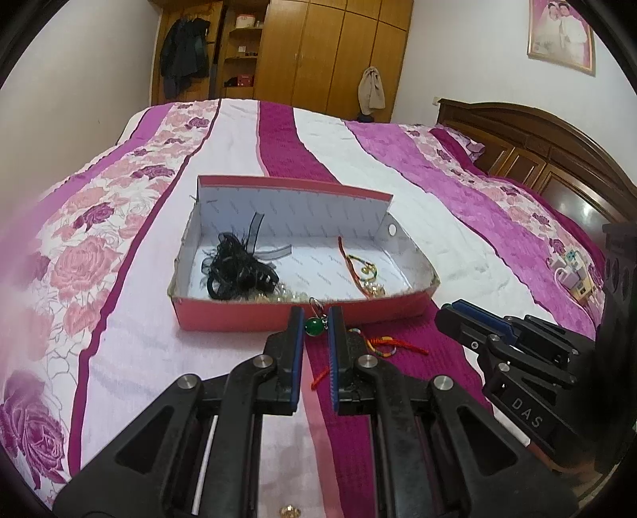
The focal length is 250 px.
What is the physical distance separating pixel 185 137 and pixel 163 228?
25.62 inches

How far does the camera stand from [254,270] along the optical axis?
229mm

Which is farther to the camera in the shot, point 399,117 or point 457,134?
point 399,117

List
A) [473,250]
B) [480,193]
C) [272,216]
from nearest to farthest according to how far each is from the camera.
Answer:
1. [272,216]
2. [473,250]
3. [480,193]

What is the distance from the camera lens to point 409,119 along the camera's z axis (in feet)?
7.06

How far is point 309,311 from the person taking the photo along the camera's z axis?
200mm

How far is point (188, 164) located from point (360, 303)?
1.775 feet

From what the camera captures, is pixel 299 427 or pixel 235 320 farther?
pixel 235 320

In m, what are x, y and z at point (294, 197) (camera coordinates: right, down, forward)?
(-0.027, -0.073, 0.313)

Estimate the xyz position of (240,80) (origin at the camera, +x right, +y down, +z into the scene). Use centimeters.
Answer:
(-80.5, -188.5, 208.0)

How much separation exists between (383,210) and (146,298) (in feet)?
1.08

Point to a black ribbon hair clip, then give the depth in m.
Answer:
[235, 271], 0.219 m

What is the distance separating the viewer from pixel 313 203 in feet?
1.06

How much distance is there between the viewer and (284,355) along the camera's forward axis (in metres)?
0.08

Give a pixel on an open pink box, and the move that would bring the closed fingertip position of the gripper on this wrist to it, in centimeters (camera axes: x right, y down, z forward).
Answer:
(279,317), offset (-2.9, 1.8, 7.0)

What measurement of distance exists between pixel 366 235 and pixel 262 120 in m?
0.91

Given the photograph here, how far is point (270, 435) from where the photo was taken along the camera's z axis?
0.459 ft

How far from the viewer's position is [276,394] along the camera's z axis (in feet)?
0.22

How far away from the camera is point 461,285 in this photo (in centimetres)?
31.8

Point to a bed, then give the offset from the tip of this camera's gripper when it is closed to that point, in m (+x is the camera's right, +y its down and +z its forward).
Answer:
(139, 359), offset (-0.149, 0.055, 0.025)

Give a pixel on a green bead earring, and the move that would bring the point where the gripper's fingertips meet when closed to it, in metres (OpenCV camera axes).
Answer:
(313, 327), offset (0.000, 0.002, -0.010)
